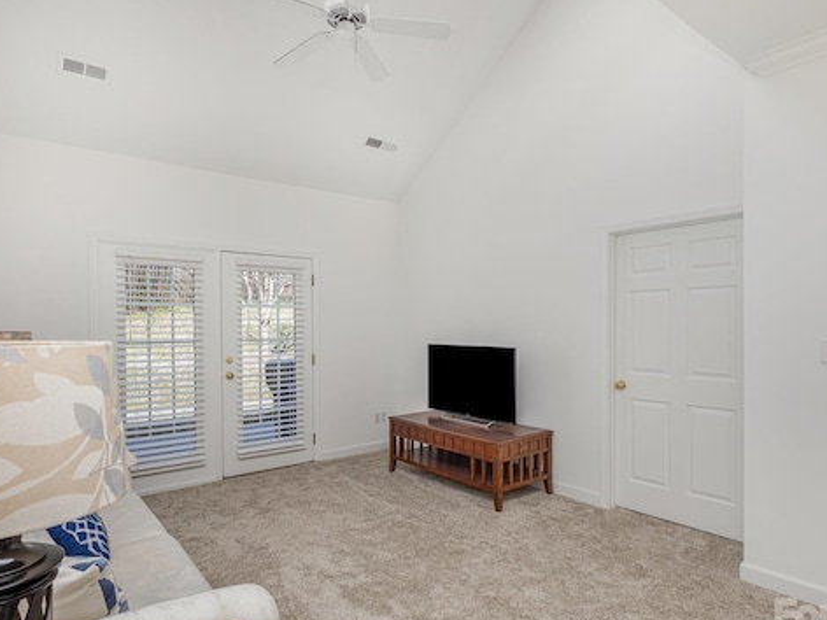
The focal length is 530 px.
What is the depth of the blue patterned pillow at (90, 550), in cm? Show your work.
Edges: (83, 516), (114, 613)
True size ≈ 35.9 cm
Apparent size = √((114 - 83)² + (613 - 516)²) = 102 px
Depth = focal length × true size / apparent size = 530 × 35.9 / 102 = 186.5 cm
